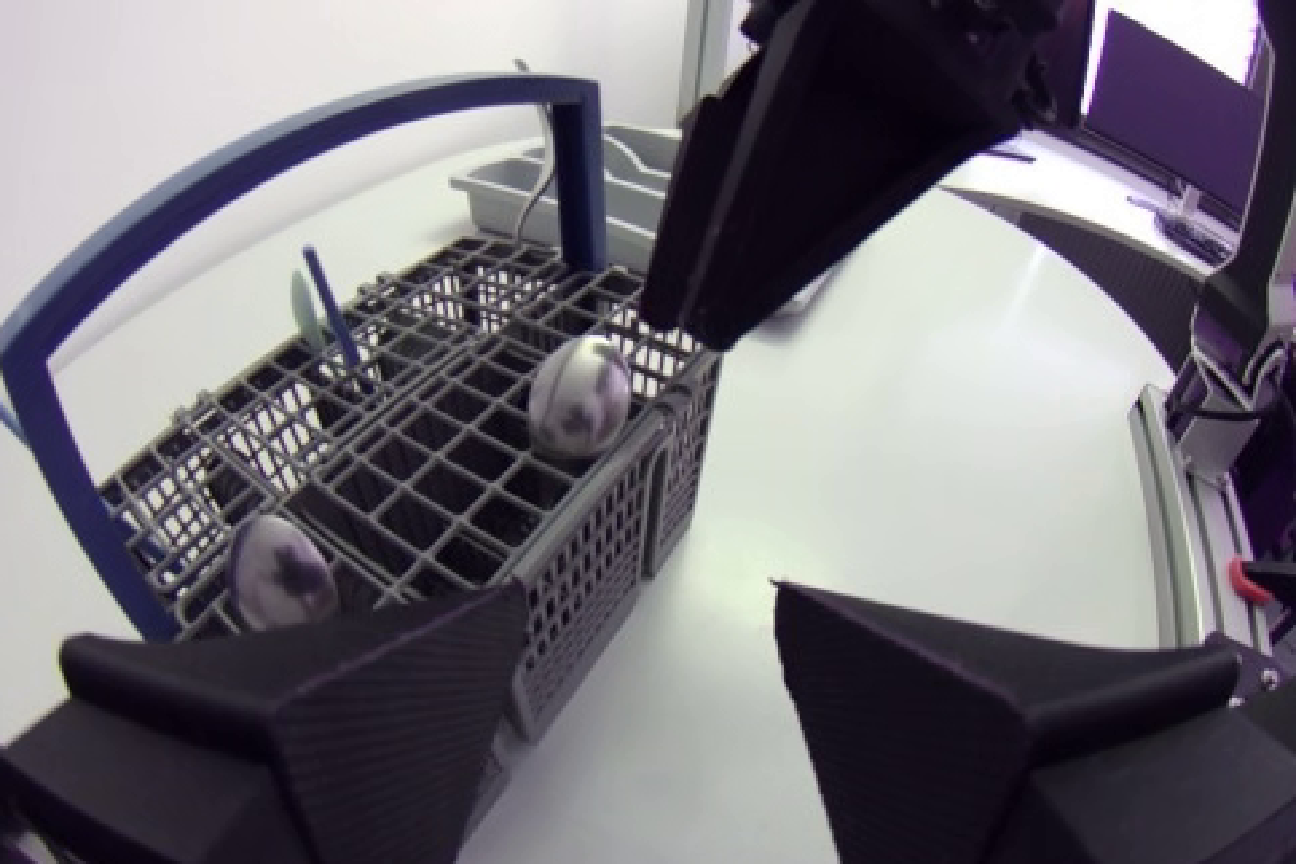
**Tell me the width of the spoon in the real world.**
About 1.2 inches across.

**Tell me the distance between the camera and the spoon.**
Roughly 6.7 inches.

